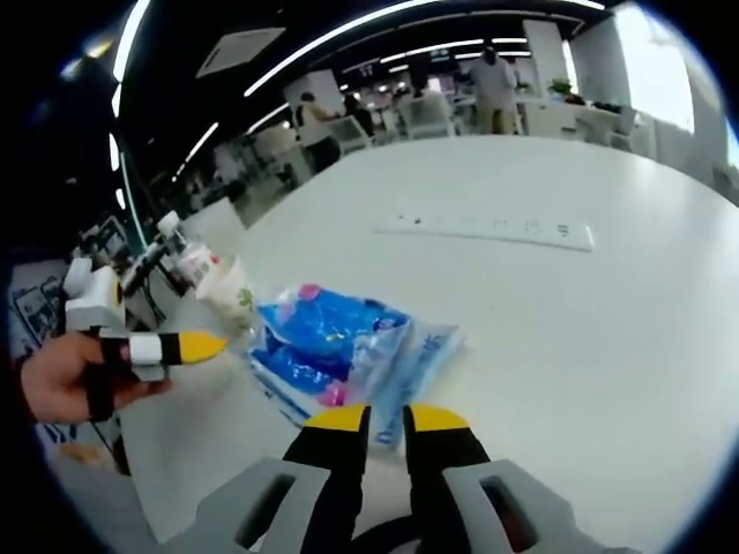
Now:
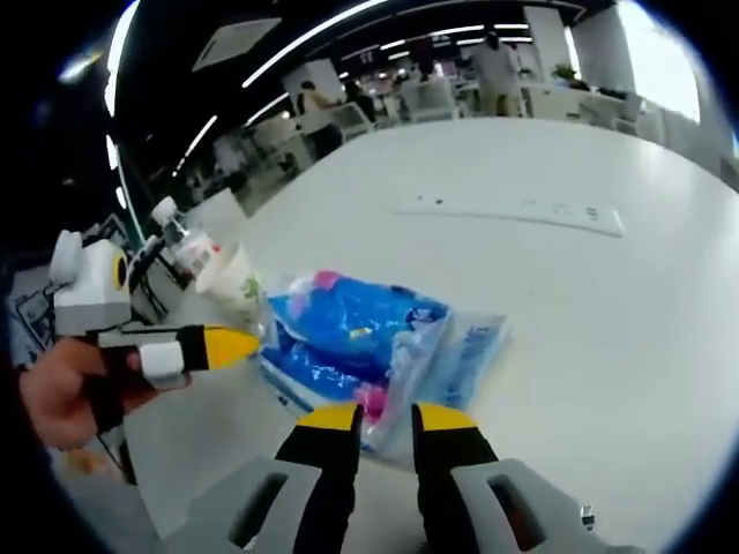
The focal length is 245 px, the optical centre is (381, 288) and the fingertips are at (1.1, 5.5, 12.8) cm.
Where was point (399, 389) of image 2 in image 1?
[359, 385]
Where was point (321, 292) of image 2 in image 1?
[304, 302]
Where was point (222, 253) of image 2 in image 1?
[220, 265]
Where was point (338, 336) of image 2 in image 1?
[315, 340]
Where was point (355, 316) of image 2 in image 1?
[330, 324]
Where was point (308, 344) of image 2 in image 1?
[291, 346]
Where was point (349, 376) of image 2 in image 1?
[323, 374]
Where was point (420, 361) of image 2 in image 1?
[380, 362]
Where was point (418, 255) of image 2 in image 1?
[393, 271]
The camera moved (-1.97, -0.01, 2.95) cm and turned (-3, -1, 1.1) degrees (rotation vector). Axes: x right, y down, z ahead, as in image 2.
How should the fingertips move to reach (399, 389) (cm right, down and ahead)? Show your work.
Match in image 1: (359, 385)
Lens distortion: small
With the camera's turn undone = (359, 385) rotated by (3, 1, -1.1) degrees = (365, 371)
Parallax in x = 365 - 399 = -34 px
Pixels from centre = 365 - 381 = -16 px
Depth = (focal length * move right - pixels from centre * move ahead) / parallax = (245 * (-1.97) - (-16) * 2.95) / (-34) = (-482.65 - (-47.2)) / (-34) = -435.45 / (-34) = 12.8 cm
Right of the camera: about 1.0 cm
Down from the camera: about 5.6 cm
Offset = (right, down, depth) - fingertips = (1.0, 5.6, 12.8) - (1.1, 5.5, 12.8) = (-0.1, 0.1, 0.0) cm
Between the fingers? yes
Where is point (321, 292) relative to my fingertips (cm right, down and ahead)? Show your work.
Match in image 1: (304, 302)
Lens distortion: too large to triangulate
Depth: about 19.5 cm
Right of the camera = (x - centre x) * depth / focal length = (321 - 381) * 19.5 / 245 = -4.8 cm
Down from the camera = (y - centre y) * depth / focal length = (292 - 288) * 19.5 / 245 = 0.3 cm
Offset = (right, down, depth) - fingertips = (-4.8, 0.3, 19.5) - (1.1, 5.5, 12.8) = (-5.9, -5.2, 6.7) cm
Between the fingers? no
